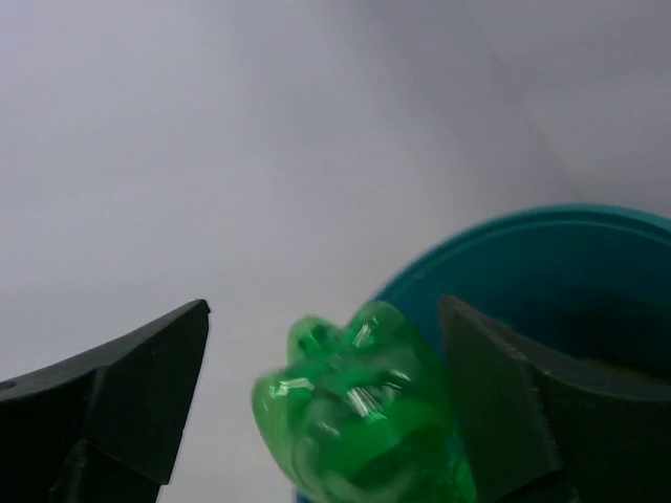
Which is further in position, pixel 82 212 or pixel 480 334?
pixel 82 212

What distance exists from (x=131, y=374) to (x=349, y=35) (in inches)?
16.62

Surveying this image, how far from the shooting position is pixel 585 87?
445mm

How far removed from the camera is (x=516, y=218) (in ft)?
0.910

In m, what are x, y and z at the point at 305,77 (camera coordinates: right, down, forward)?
(-0.033, -0.181, 0.421)

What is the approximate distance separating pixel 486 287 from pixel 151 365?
10.00 inches

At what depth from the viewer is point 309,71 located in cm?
42.2

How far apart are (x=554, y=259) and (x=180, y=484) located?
1.536 ft

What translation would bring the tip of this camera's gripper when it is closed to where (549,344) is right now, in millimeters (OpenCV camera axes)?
(169, 50, 169)

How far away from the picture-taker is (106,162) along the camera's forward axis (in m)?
0.378

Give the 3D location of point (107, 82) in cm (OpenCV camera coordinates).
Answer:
(-20.4, -15.3, 36.4)

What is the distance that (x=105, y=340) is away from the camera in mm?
414

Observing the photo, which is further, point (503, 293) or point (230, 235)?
point (230, 235)

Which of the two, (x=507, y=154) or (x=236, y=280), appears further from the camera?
(x=507, y=154)

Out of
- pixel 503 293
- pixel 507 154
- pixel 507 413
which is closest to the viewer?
pixel 507 413

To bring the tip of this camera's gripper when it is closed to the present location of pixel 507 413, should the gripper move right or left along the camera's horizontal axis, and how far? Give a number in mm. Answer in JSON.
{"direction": "right", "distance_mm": 43}

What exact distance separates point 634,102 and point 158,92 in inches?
18.41

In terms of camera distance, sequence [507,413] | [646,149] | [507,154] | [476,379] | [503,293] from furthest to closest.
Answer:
[507,154], [646,149], [503,293], [476,379], [507,413]

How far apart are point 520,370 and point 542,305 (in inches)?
9.50

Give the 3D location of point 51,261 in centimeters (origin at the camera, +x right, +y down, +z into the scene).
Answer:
(-26.6, 0.6, 38.2)

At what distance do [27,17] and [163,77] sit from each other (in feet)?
0.347

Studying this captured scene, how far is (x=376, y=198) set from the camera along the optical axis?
477 millimetres

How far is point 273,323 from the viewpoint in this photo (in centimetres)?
47.0

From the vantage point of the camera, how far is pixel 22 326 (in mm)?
384

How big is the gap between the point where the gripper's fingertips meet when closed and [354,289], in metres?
0.347

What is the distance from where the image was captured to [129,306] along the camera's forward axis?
415mm

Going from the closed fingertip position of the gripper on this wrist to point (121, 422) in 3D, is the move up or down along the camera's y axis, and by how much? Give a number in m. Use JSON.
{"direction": "down", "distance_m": 0.018}
